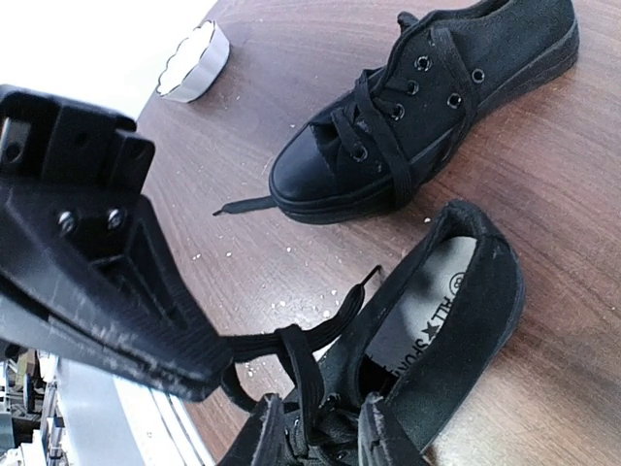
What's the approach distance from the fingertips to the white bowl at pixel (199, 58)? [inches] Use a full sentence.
The remaining forward travel before the fingers are even with the white bowl at pixel (199, 58) is 15.1 in.

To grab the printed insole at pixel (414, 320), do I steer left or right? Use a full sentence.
In the photo, the printed insole at pixel (414, 320) is found to the right of the gripper.

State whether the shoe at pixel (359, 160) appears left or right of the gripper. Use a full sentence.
The shoe at pixel (359, 160) is positioned to the gripper's right.

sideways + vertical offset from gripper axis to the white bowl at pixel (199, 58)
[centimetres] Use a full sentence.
In gripper coordinates, pointing the fingers straight at the white bowl at pixel (199, 58) calls for a shift of 16.0 cm to the left and 14.6 cm up.

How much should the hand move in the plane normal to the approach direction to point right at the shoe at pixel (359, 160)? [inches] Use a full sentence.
The sideways and vertical offset from the gripper's axis to the shoe at pixel (359, 160) is 0.9 in to the right and 2.0 in up.

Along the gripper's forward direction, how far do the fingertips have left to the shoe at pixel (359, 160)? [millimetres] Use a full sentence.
Depth-wise, along the approach, the shoe at pixel (359, 160) lies in front of the fingers by 122 mm.

